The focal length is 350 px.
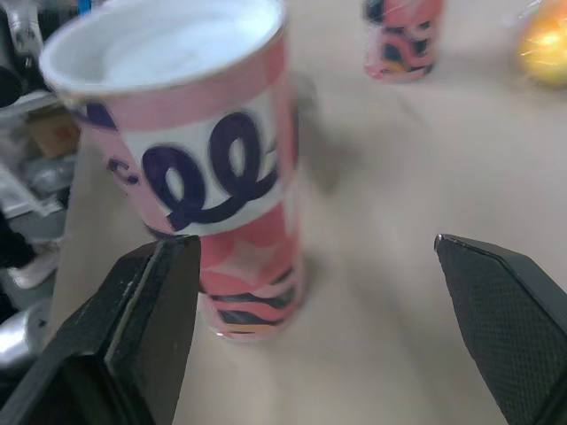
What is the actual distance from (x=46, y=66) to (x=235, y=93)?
5.4cm

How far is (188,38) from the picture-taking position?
0.110 meters

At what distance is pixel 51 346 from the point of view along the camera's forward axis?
55 millimetres

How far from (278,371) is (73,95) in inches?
5.91

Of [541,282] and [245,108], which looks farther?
[245,108]

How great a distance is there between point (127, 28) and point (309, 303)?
0.156m

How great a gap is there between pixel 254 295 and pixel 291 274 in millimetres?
21

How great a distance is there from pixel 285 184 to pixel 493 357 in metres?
0.084

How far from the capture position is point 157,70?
0.321 feet

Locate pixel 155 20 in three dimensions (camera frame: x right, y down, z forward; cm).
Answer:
(-4.4, -6.6, 11.7)

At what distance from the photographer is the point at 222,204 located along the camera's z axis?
0.381 ft

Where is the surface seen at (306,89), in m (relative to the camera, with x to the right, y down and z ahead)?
(0.022, -0.123, 0.341)

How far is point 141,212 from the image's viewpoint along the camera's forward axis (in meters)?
0.122

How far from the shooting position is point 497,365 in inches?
2.88

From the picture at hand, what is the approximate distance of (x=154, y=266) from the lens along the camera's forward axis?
0.235 ft

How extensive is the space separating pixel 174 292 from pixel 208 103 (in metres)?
0.051

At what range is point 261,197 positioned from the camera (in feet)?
0.403

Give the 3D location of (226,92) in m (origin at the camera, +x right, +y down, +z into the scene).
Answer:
(-0.016, -0.033, 0.094)

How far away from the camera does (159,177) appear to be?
0.350 ft

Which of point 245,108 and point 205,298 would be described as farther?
point 205,298

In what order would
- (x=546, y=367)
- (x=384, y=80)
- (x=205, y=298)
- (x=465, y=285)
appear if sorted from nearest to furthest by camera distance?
(x=546, y=367) → (x=465, y=285) → (x=205, y=298) → (x=384, y=80)

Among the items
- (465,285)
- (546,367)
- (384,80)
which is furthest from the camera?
(384,80)

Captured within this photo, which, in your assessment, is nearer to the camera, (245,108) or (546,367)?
(546,367)
